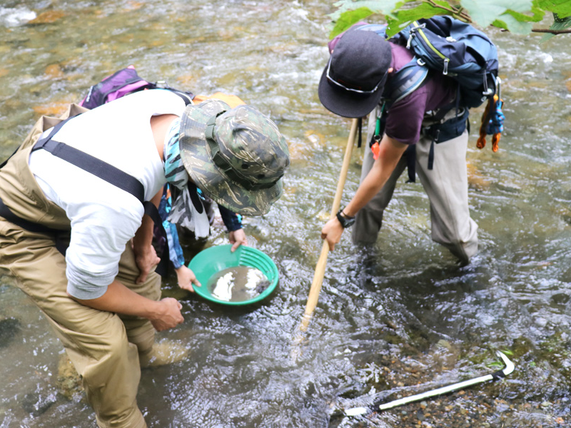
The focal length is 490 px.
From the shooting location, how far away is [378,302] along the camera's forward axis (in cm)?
304

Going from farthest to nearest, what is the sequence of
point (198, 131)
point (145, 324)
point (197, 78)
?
1. point (197, 78)
2. point (145, 324)
3. point (198, 131)

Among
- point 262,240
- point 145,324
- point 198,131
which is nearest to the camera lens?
point 198,131

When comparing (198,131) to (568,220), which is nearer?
(198,131)

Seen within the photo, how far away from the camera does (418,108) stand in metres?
2.21

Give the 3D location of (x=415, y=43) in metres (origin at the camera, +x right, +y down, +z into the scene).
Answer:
(0.61, -0.80, 2.29)

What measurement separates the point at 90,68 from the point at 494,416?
212 inches

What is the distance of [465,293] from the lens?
308cm

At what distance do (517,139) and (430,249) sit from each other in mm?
1876

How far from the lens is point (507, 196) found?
3896 millimetres

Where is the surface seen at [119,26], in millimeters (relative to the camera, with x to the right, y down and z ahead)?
(-2313, -2620, 6745)

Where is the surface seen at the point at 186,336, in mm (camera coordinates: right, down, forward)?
(-575, 711, 2818)

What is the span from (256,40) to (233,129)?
17.3 feet

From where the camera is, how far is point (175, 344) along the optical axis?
109 inches

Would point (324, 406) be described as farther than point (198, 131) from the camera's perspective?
Yes

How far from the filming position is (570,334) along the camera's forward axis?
274 cm

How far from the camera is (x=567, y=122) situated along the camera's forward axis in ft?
15.7

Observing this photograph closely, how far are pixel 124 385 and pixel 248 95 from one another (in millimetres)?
3792

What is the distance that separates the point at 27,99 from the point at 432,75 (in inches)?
173

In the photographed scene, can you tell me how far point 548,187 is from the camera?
3958mm

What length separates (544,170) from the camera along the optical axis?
416 cm

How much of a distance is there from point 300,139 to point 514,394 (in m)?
2.84

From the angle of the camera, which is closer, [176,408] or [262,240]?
[176,408]
